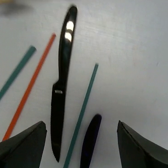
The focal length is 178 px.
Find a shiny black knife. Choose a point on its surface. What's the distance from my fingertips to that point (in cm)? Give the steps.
Where the fingertips would meet: at (81, 126), depth: about 14.9 cm
Shiny black knife: at (62, 81), depth: about 24.2 cm
Ahead = object depth - fingertip depth = 24.2 - 14.9 = 9.3 cm
Right of the fingertips: about -2.9 cm
Down from the fingertips: about -5.1 cm
Straight-line distance = sqrt(ahead^2 + right^2 + down^2) = sqrt(9.3^2 + (-2.9)^2 + (-5.1)^2) = 11.0 cm
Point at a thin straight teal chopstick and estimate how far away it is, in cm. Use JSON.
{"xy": [80, 122], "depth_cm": 25.6}
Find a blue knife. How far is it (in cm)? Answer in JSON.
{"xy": [87, 153], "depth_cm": 26.4}
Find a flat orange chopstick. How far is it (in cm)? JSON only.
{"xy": [30, 86], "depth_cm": 24.7}
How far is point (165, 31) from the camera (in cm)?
22.6
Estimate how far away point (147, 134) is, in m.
0.258
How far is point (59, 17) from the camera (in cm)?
22.6
